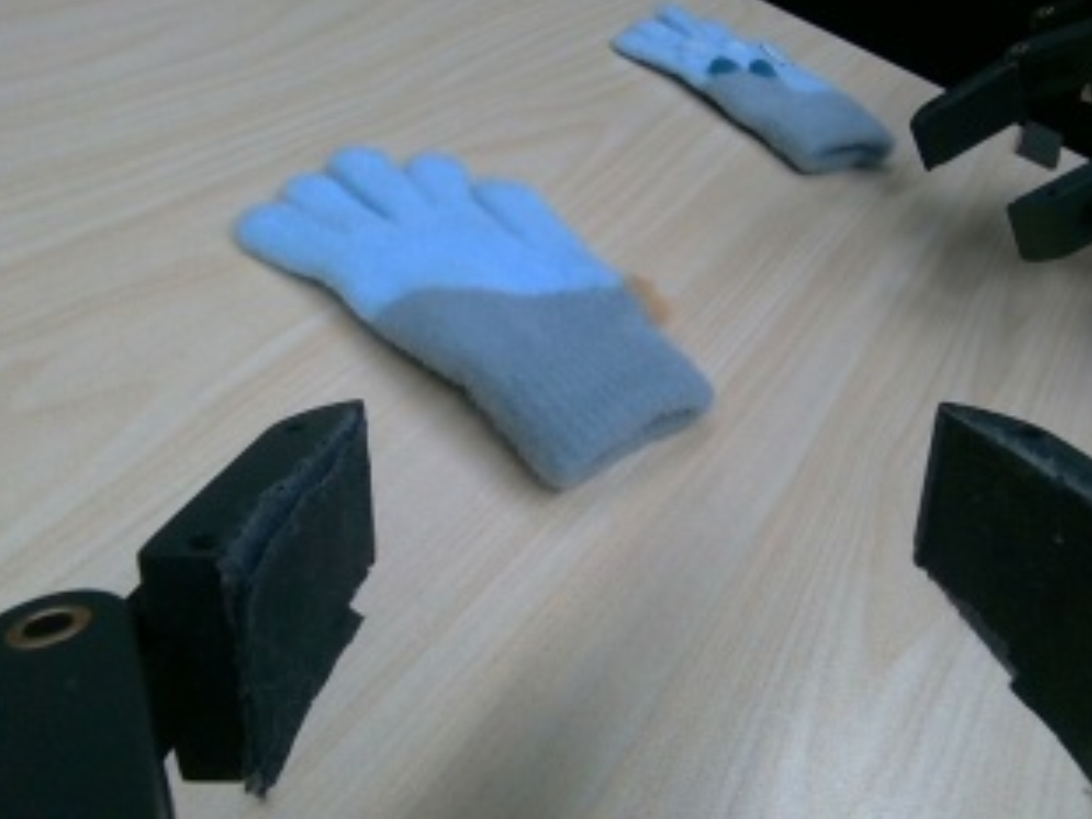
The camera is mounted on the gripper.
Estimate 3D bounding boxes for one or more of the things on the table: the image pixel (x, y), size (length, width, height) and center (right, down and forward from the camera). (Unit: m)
blue and gray glove: [484, 285], [0.131, 0.074, 0.019], [-0.016, -0.034, 0.207] m

